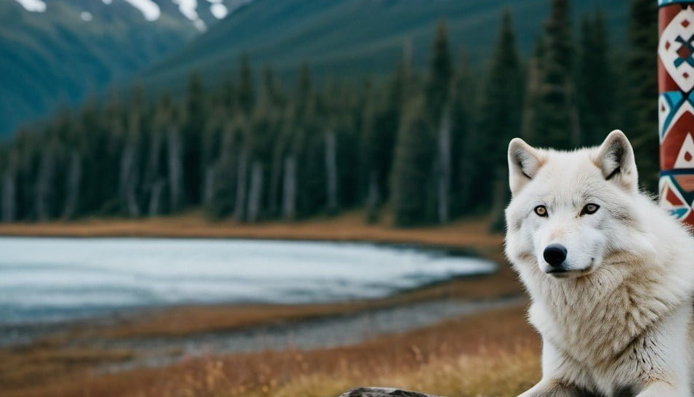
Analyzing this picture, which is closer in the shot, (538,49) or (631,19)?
(631,19)

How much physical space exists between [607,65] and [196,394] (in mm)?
44878

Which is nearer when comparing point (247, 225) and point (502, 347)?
point (502, 347)

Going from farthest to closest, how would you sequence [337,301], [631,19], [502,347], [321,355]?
[631,19] > [337,301] > [321,355] > [502,347]

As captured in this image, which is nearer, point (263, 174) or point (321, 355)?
point (321, 355)

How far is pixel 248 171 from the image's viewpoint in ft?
232

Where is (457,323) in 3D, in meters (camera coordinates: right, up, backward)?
(3.26, -3.68, -19.78)

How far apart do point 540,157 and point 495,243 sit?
144ft

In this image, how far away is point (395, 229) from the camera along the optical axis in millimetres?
57315

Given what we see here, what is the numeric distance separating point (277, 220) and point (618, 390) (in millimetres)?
65796

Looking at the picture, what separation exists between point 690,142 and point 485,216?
5195 centimetres

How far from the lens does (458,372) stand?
28.1ft

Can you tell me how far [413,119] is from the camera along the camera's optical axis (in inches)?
2207

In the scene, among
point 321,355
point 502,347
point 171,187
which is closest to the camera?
point 502,347

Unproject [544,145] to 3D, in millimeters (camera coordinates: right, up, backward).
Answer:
(12353, 3296, -41798)

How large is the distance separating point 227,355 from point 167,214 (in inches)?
2574

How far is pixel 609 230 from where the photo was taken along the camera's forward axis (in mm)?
3660

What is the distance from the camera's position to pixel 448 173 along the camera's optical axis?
57754mm

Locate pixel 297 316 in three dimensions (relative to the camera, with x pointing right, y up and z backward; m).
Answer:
(-1.59, -3.80, -21.48)

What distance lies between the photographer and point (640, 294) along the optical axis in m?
3.72

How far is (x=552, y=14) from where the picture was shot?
40514 millimetres

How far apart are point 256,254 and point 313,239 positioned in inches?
574

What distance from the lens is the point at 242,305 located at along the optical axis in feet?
76.5
